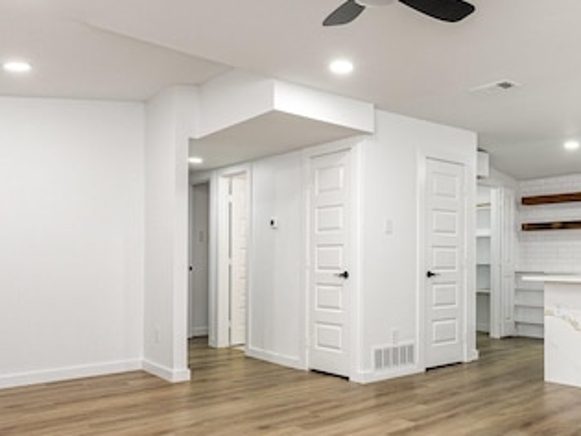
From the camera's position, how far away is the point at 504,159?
7458mm

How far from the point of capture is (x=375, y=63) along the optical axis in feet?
13.8

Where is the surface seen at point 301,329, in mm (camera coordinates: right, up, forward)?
(134, -1177, 5929)

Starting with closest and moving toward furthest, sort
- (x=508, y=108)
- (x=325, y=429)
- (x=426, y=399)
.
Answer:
(x=325, y=429)
(x=426, y=399)
(x=508, y=108)

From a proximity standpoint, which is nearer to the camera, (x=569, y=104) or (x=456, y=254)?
(x=569, y=104)

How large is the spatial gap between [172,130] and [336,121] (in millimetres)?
1584

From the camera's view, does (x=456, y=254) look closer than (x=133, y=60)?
No

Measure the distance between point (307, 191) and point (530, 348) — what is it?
3.57 m

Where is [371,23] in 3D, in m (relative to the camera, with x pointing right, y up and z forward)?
(0.50, 1.15, 3.48)

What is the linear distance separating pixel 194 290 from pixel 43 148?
3.31 m

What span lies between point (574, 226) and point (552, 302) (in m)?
3.16

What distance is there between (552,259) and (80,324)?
6222 millimetres

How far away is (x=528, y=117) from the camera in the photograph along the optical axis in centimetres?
548

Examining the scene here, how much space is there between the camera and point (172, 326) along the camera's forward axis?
17.8 feet

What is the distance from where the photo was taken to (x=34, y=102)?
5682mm

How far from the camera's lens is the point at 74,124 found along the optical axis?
5.86 metres

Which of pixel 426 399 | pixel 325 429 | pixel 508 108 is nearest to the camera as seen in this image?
pixel 325 429

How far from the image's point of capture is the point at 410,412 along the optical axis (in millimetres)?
4052

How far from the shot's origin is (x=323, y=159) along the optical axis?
19.0 feet

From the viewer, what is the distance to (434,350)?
573 centimetres

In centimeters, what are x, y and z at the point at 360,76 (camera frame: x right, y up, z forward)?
(57, 109, 452)

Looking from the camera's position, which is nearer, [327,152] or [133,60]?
[133,60]

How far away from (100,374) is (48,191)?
1.81m
